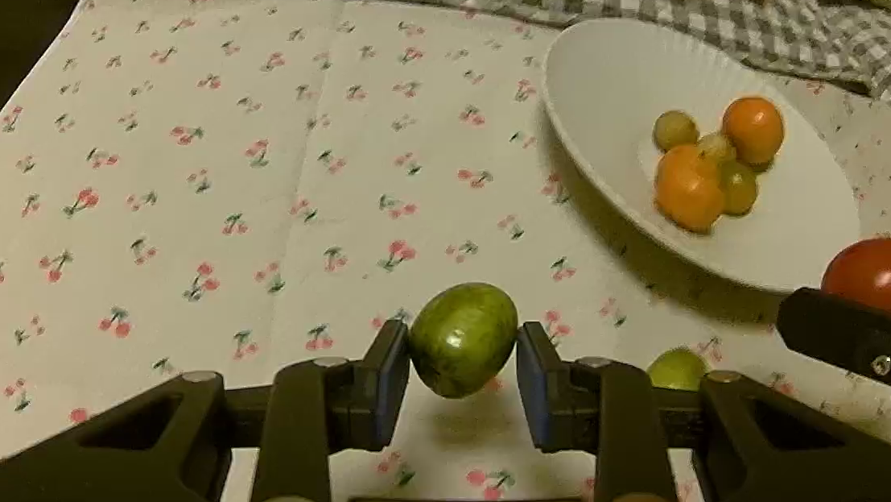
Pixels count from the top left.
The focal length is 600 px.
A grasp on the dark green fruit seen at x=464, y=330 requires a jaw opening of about 3.1 cm.
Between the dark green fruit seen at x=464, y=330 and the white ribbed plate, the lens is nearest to the dark green fruit.
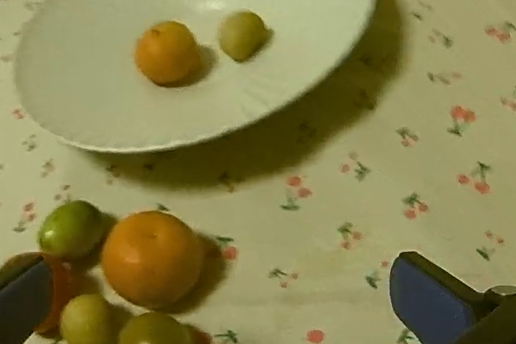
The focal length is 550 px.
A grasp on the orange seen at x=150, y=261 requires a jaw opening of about 4.2 cm.
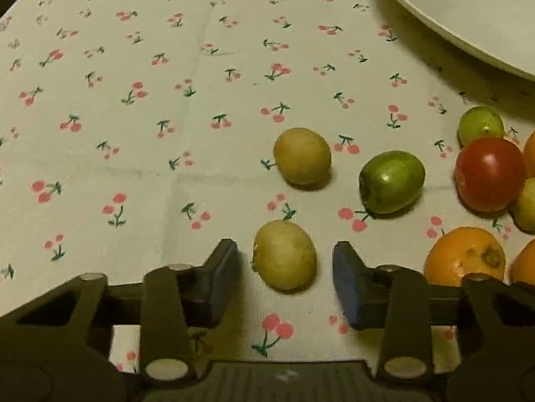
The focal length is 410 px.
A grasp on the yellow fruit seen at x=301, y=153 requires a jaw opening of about 2.6 cm.
